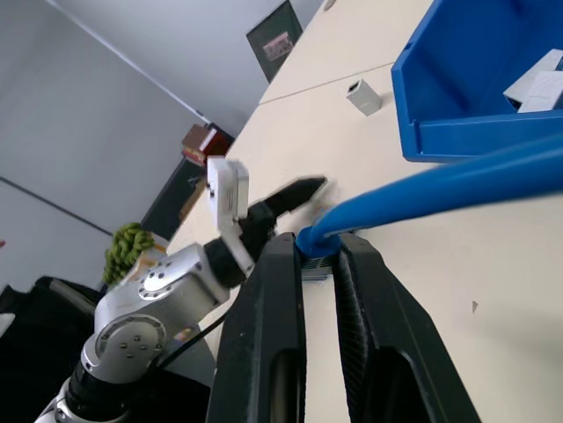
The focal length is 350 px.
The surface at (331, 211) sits 2.7 inches from the camera.
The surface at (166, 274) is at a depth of 11.2 inches.
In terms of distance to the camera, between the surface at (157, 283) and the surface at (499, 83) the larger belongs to the surface at (157, 283).
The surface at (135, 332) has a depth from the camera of 10.6 inches.
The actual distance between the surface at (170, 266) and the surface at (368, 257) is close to 9.4 inches.
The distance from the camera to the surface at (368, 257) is 3.1 inches.
